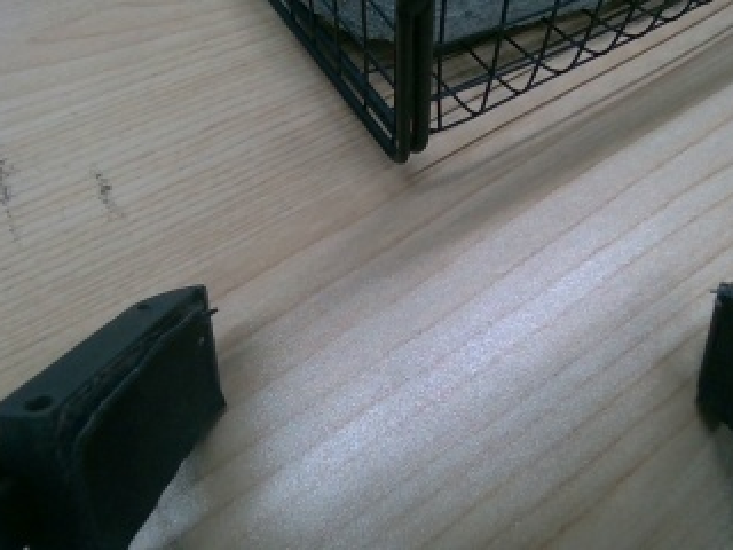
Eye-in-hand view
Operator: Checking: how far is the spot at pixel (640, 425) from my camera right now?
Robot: 0.089 metres.
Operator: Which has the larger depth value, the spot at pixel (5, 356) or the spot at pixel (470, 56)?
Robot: The spot at pixel (470, 56).
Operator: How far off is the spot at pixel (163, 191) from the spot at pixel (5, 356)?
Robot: 0.047 metres.
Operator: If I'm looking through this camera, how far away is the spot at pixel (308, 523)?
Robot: 0.087 metres.
